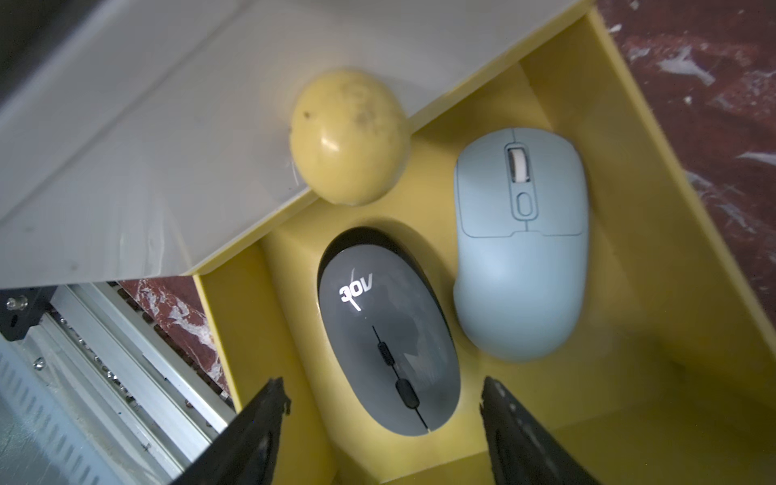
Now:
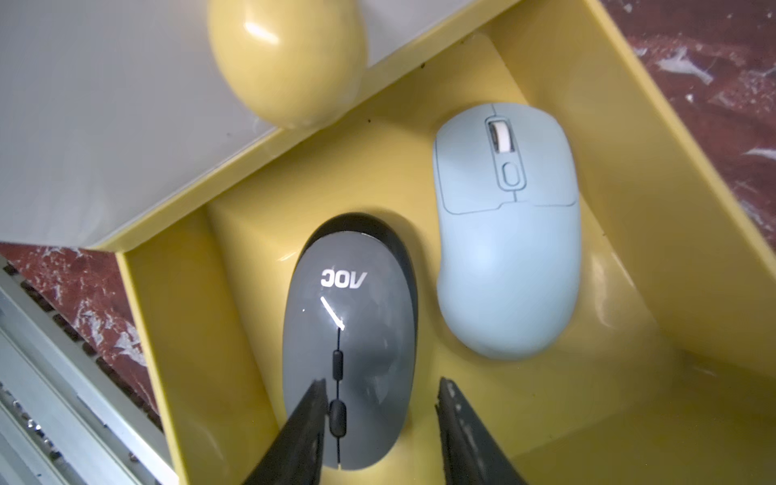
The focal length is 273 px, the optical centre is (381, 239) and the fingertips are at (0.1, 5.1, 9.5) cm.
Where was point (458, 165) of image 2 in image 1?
[477, 190]
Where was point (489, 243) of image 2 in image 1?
[503, 265]
